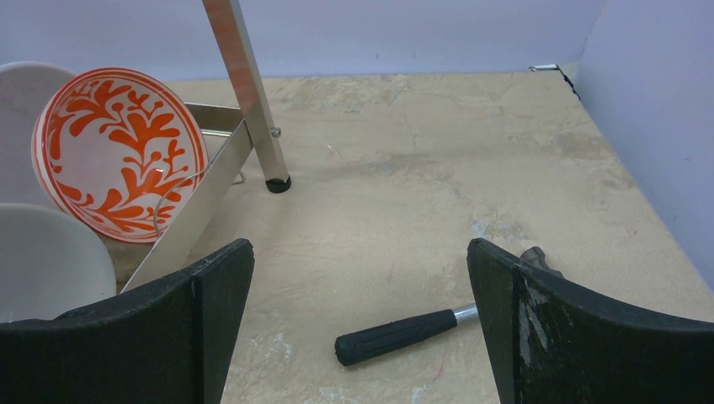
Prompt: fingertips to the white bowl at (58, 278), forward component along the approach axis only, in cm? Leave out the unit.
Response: 0.8

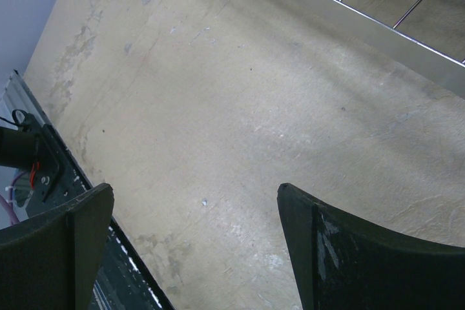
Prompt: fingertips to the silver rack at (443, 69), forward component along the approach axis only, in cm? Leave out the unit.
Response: 6.8

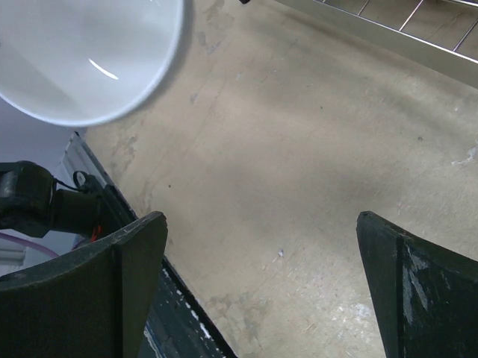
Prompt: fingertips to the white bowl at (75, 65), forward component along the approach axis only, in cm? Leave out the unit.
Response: 8.1

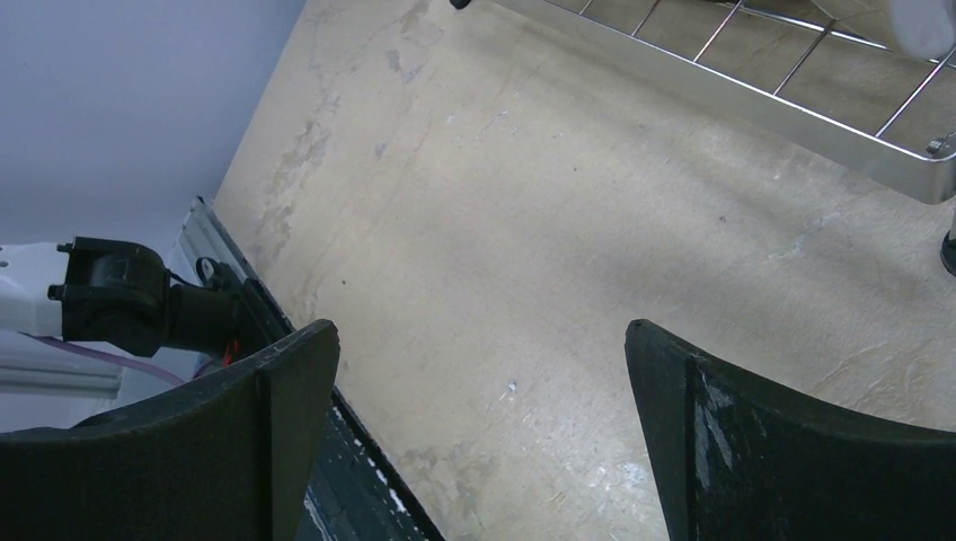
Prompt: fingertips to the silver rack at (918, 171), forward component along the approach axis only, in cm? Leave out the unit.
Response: 2.0

